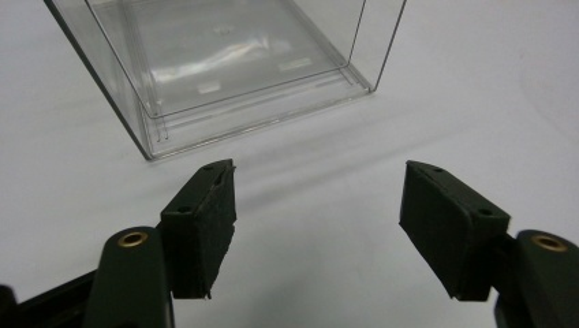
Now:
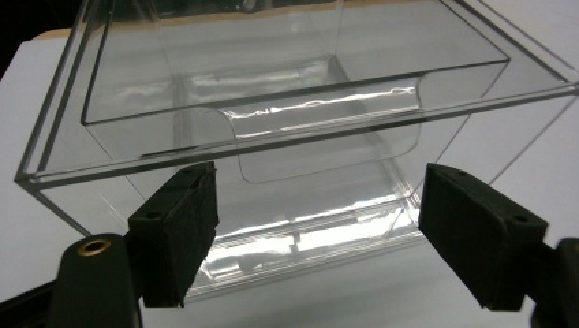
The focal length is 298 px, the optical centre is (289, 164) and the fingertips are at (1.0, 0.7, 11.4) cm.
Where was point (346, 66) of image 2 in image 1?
out of view
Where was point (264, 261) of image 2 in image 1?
[225, 125]
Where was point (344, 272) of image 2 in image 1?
[298, 126]
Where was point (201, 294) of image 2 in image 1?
[171, 155]
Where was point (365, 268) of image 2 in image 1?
[315, 121]
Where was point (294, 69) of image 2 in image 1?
out of view
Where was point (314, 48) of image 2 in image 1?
out of view
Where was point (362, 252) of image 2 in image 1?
[311, 110]
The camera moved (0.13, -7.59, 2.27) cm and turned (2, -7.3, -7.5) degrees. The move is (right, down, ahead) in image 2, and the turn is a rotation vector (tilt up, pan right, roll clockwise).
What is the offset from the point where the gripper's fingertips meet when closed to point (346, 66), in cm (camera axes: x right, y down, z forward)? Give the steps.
Same point in image 1: out of view, so can't triangulate
Depth ≈ 26.3 cm
Right of the camera = (x - centre x) · depth / focal length = (346 - 289) · 26.3 / 298 = 5.0 cm
Down from the camera = (y - centre y) · depth / focal length = (66 - 164) · 26.3 / 298 = -8.6 cm
Offset = (right, down, depth) - fingertips = (5.0, -8.6, 26.3) - (1.0, 0.7, 11.4) = (4.0, -9.3, 14.9) cm
Would closing now pinch that exact spot? no
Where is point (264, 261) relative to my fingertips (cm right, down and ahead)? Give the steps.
Same point in image 1: (225, 125)
Lens distortion: small
With the camera's turn undone = (225, 125) rotated by (-2, 7.3, 7.5) degrees = (269, 131)
Disparity in y = 131 - 261 = -130 px
Pixels from centre = 131 - 164 = -33 px
Depth = (focal length · move down - pixels from centre · move ahead) / disparity = (298 · (-7.59) - (-33) · 2.27) / (-130) = (-2261.82 - (-74.91)) / (-130) = -2186.91 / (-130) = 16.8 cm
Right of the camera = (x - centre x) · depth / focal length = (264 - 289) · 16.8 / 298 = -1.4 cm
Down from the camera = (y - centre y) · depth / focal length = (261 - 164) · 16.8 / 298 = 5.5 cm
Offset = (right, down, depth) - fingertips = (-1.4, 5.5, 16.8) - (1.0, 0.7, 11.4) = (-2.4, 4.8, 5.4) cm
Would closing now pinch that exact spot? no
